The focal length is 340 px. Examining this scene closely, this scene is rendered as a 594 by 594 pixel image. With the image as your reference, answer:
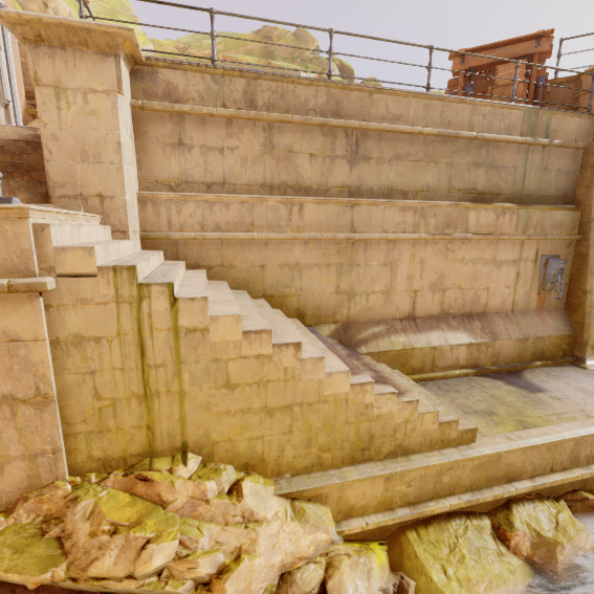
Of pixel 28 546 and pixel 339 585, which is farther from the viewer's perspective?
pixel 339 585

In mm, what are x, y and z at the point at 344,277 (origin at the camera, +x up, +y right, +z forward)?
(406, 963, 6917)

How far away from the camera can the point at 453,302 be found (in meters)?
7.76

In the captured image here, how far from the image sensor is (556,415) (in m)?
6.04

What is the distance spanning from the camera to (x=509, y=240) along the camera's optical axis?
25.8ft

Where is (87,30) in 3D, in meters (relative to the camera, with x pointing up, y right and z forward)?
(3.61, -2.85, 4.54)

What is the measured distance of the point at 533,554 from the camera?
192 inches

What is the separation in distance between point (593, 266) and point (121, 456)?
10367 mm

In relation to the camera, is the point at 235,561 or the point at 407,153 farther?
the point at 407,153

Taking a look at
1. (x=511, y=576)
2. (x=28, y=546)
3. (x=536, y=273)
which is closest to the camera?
(x=28, y=546)

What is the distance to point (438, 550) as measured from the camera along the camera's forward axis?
4.58 meters

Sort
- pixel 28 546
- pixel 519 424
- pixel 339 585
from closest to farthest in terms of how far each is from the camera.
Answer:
1. pixel 28 546
2. pixel 339 585
3. pixel 519 424

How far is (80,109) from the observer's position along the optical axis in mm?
4816

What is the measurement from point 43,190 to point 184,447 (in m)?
4.60

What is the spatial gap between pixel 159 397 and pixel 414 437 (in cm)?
351

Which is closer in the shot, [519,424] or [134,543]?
[134,543]

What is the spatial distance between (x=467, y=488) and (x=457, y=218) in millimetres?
5224

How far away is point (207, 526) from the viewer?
3650mm

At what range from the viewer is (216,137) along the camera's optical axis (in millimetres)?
5964

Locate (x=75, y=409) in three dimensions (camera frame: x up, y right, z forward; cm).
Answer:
(-119, -235, 351)

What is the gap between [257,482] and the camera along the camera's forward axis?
405 centimetres

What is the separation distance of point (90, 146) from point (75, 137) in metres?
0.21

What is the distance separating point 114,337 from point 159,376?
0.63m
